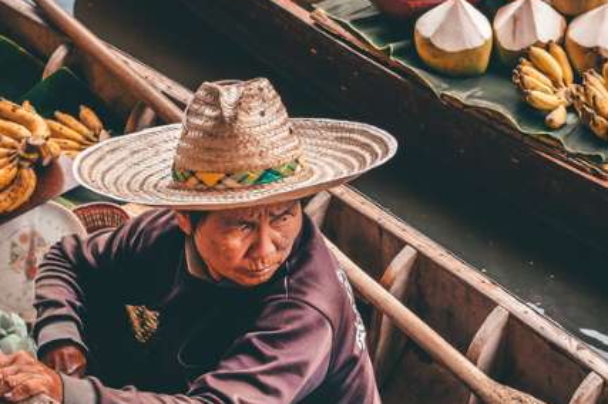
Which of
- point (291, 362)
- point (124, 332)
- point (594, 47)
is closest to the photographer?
point (291, 362)

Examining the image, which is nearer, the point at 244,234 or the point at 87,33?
the point at 244,234

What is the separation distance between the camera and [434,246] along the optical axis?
13.3 feet

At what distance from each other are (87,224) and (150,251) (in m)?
1.53

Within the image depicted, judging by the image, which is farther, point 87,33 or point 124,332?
point 87,33

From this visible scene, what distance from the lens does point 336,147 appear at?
2.92 meters

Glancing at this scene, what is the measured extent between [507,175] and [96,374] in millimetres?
2356

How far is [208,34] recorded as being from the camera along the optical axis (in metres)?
6.59

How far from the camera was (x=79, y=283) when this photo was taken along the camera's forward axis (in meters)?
3.06

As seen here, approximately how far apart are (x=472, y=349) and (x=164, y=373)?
1.17 m

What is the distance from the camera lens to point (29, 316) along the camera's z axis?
14.2ft

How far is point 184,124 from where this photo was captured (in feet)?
8.83

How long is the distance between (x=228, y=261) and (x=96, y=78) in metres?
2.63

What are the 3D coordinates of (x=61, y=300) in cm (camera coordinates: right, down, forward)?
(-59, 24, 295)

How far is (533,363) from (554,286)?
1.36 m

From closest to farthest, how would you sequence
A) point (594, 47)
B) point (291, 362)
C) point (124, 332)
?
point (291, 362) < point (124, 332) < point (594, 47)

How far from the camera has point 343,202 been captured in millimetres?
4275

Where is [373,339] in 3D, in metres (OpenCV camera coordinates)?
(0.23, 0.46, 3.95)

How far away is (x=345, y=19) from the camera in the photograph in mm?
5340

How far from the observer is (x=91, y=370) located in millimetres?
3112

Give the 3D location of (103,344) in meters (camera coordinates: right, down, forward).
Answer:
(-0.52, 0.37, 3.14)

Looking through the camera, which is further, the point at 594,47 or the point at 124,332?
the point at 594,47

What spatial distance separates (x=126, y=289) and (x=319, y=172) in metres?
0.69
